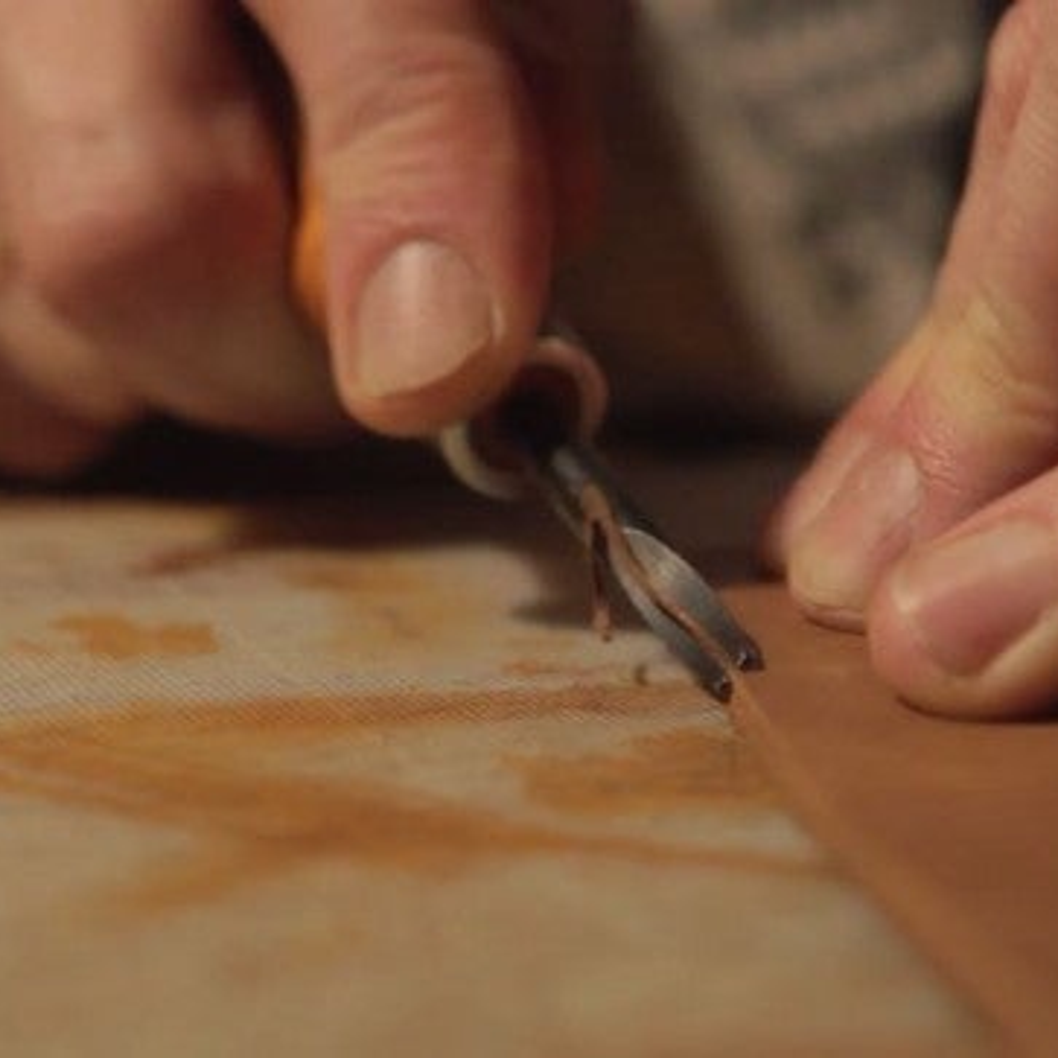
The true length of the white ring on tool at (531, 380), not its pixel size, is 0.6 inches.
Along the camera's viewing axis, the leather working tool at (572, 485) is 11.2 inches out.
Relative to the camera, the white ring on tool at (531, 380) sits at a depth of 11.4 inches.
